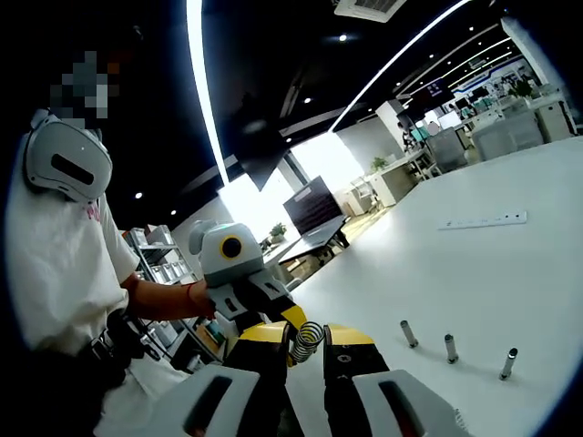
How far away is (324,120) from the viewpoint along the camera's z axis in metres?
4.524

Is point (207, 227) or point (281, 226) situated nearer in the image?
point (207, 227)

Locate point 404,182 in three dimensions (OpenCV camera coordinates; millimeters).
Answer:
(2172, -1048, 3574)

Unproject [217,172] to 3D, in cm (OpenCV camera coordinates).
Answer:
(-166.7, -118.7, 345.8)

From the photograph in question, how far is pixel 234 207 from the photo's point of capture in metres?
4.241

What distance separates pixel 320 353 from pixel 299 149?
196.47 inches

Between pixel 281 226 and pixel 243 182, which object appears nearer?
pixel 281 226

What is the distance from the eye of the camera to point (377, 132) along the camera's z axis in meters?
5.128

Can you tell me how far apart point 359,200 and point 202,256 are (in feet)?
15.041

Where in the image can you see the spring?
(307, 339)

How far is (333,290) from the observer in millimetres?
576

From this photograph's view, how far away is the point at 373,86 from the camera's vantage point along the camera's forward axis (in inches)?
145.57

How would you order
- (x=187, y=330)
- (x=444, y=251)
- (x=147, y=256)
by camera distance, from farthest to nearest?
1. (x=147, y=256)
2. (x=187, y=330)
3. (x=444, y=251)

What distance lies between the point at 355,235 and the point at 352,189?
1.392 m

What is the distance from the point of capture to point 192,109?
1910mm

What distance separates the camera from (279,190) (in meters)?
4.482

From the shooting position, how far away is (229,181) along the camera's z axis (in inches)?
158.59

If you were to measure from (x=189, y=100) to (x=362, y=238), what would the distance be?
100.72 inches
